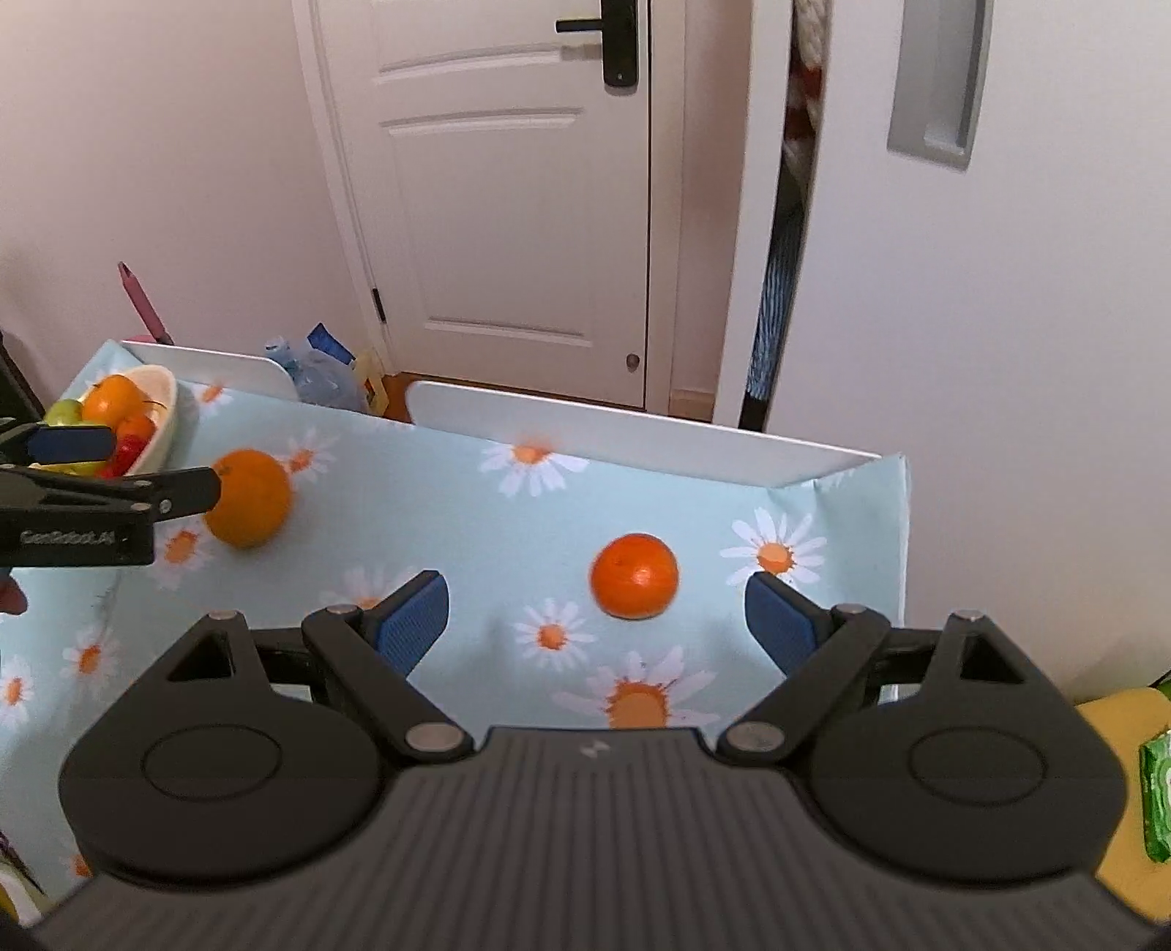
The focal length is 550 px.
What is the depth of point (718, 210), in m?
1.022
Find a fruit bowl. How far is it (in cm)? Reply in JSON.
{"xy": [156, 381], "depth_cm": 35.9}
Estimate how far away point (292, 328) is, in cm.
122.4
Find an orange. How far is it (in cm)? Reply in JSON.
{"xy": [636, 569], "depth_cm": 22.8}
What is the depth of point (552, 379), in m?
1.488
